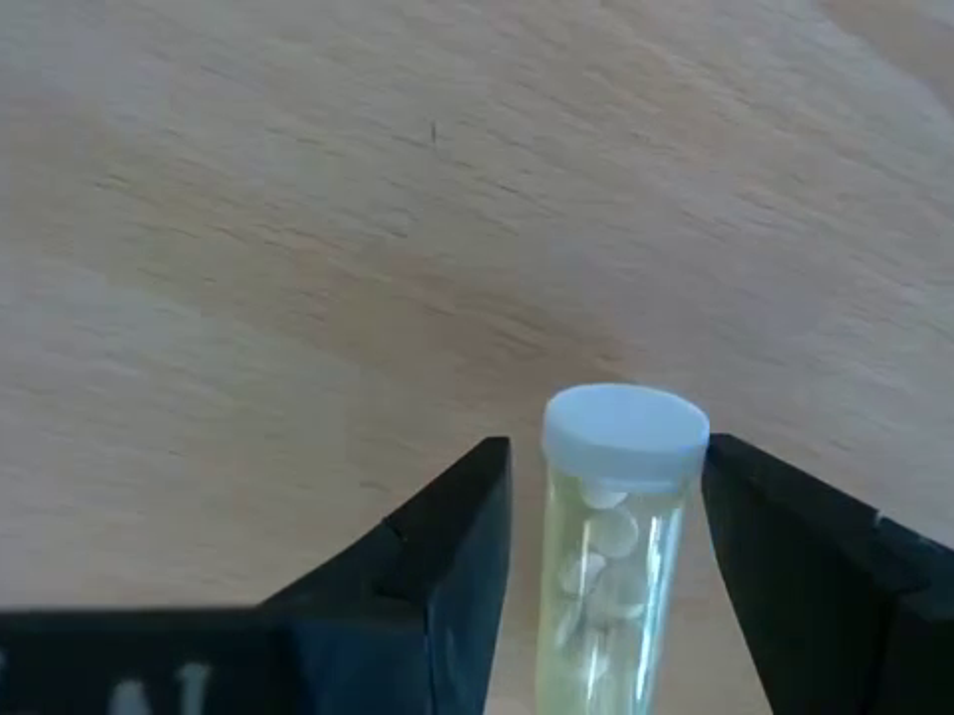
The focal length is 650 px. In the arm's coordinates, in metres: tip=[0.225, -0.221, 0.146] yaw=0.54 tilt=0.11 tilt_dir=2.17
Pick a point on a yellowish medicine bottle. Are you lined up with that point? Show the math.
Yellowish medicine bottle: pixel (615, 527)
Spot straight below the gripper: (612, 466)
Offset right in the picture ≈ 0.000 m
Offset up in the picture ≈ -0.009 m
Picture right, in the arm's axes = (cos(yaw), sin(yaw)) = (cos(0.54), sin(0.54)) = (0.858, 0.514)
Picture up, in the arm's axes = (-sin(yaw), cos(yaw)) = (-0.514, 0.858)
Move = offset right × picture right + offset up × picture up = 0.000 × (0.858, 0.514) + (-0.009) × (-0.514, 0.858) = (0.005, -0.008) m
New position = tip + move = (0.225, -0.221) + (0.005, -0.008) = (0.230, -0.229) m
Length of the move = √(0.005² + (-0.008)²) = 0.009 m
Lined up (within 0.02 m)? 0.009 < 0.02, so yes
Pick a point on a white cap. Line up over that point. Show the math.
White cap: pixel (625, 424)
Spot straight below the gripper: (612, 466)
Offset right in the picture ≈ 0.002 m
Offset up in the picture ≈ 0.007 m
Picture right, in the arm's axes = (cos(yaw), sin(yaw)) = (cos(0.54), sin(0.54)) = (0.858, 0.514)
Picture up, in the arm's axes = (-sin(yaw), cos(yaw)) = (-0.514, 0.858)
Move = offset right × picture right + offset up × picture up = 0.002 × (0.858, 0.514) + 0.007 × (-0.514, 0.858) = (-0.002, 0.007) m
New position = tip + move = (0.225, -0.221) + (-0.002, 0.007) = (0.223, -0.214) m
Length of the move = √((-0.002)² + 0.007²) = 0.007 m
Lined up before the move (within 0.02 m)? 0.007 < 0.02, so yes
